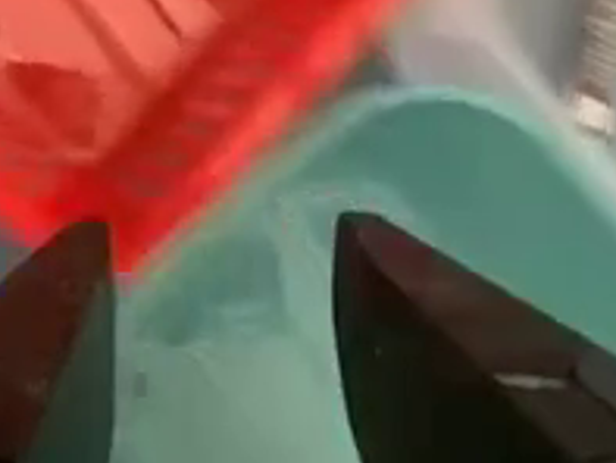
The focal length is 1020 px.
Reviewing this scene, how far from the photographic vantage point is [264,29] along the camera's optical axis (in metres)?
0.192

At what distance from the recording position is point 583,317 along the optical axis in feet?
0.692

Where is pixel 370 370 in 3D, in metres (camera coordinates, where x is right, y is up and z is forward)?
(0.005, -0.013, 0.098)

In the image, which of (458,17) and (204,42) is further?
(204,42)

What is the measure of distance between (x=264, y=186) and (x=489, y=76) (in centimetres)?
4.0

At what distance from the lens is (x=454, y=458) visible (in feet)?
0.270

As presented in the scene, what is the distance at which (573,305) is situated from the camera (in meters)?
0.210

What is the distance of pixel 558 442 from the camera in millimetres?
67

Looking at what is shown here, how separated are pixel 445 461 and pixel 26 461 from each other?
36mm

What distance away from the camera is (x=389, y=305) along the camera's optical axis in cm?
9.2

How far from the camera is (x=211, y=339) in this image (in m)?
0.215

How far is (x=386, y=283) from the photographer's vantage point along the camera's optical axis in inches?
3.64

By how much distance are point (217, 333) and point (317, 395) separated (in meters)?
0.025

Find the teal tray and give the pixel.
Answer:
(223, 223)

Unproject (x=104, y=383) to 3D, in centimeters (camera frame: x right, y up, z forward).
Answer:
(-1.8, -1.3, 8.9)
